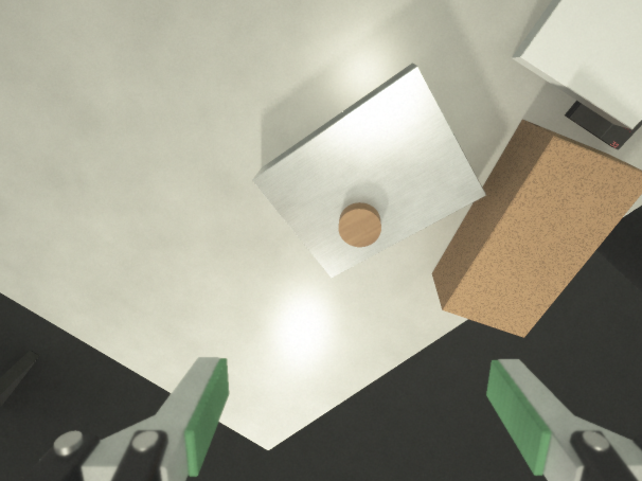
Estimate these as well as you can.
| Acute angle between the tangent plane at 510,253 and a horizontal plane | 0 deg |
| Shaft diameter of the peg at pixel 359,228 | 1.2 in |
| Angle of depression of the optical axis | 60 deg |
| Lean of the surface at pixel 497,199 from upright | 0 deg |
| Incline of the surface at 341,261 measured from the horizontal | 0 deg |
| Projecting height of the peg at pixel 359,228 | 0.5 in |
